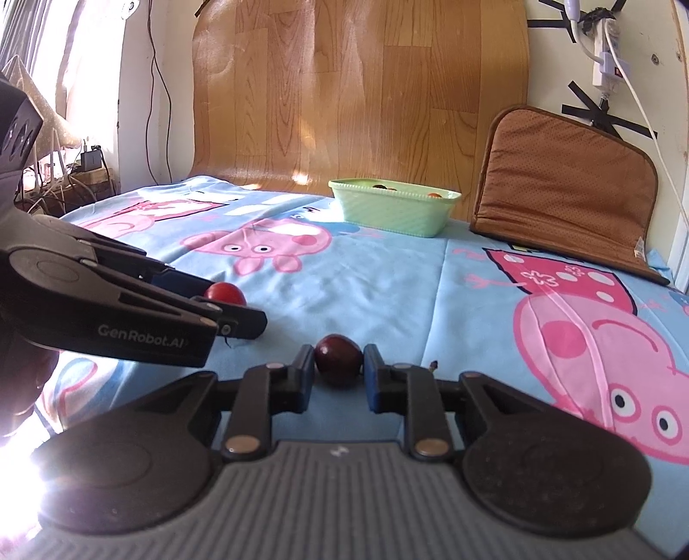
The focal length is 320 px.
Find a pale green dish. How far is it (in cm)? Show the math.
Position in the image: (408, 210)
Edges: (334, 195), (449, 216)
Apparent size = √((449 - 334)² + (216 - 195)²) = 117 px
True size ≈ 15.3 cm
Distance = focal length × true size / apparent size = 320 × 15.3 / 117 = 41.8 cm
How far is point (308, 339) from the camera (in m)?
0.191
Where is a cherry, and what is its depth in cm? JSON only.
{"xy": [226, 292], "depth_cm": 18.6}
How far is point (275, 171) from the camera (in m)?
0.694
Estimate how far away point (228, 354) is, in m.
0.173
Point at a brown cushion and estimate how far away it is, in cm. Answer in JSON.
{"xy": [563, 187], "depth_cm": 45.8}
